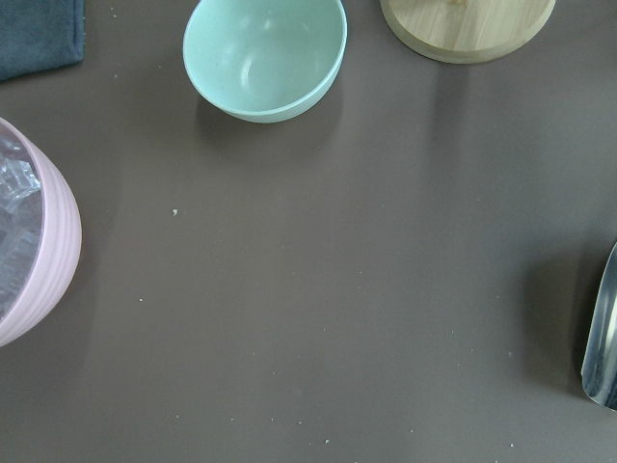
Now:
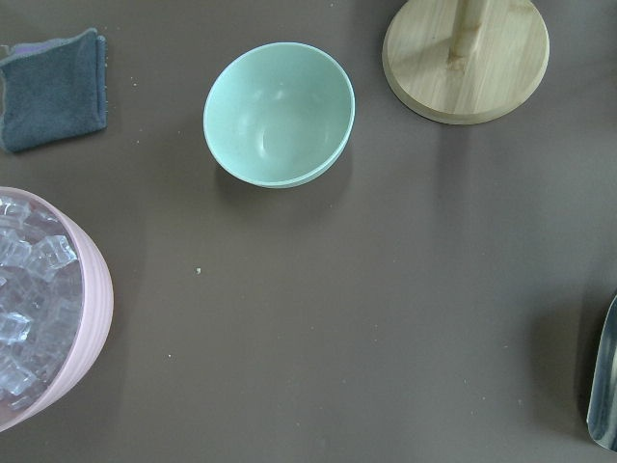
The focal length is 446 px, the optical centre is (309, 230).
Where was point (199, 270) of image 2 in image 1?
[175, 212]
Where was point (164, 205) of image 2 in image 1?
[141, 143]
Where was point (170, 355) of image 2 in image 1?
[141, 299]
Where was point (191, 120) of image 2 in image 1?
[173, 54]
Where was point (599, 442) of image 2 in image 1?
[593, 398]
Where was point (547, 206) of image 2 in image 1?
[548, 151]
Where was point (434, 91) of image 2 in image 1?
[433, 25]
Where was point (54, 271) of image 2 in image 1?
[17, 202]
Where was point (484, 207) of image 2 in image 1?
[481, 151]
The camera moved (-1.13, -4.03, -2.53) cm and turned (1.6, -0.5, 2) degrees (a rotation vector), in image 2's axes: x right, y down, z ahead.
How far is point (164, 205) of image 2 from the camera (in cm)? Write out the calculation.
Match in image 1: (141, 143)
Lens distortion: small
Corrected for the turn = (141, 143) rotated by (-1.6, 0.5, -2) degrees = (144, 162)
Disparity in y = 162 - 205 = -43 px
Pixels from centre = 162 - 230 = -68 px
Depth = (focal length * move down - pixels from centre * move ahead) / disparity = (446 * (-4.03) - (-68) * (-2.53)) / (-43) = (-1797.38 - 172.04) / (-43) = -1969.42 / (-43) = 45.8 cm
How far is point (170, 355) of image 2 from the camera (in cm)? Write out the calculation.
Match in image 1: (141, 299)
Lens distortion: small
Corrected for the turn = (141, 299) rotated by (-1.6, 0.5, -2) degrees = (147, 317)
Disparity in y = 317 - 355 = -38 px
Pixels from centre = 317 - 230 = 87 px
Depth = (focal length * move down - pixels from centre * move ahead) / disparity = (446 * (-4.03) - 87 * (-2.53)) / (-38) = (-1797.38 - (-220.11)) / (-38) = -1577.27 / (-38) = 41.5 cm
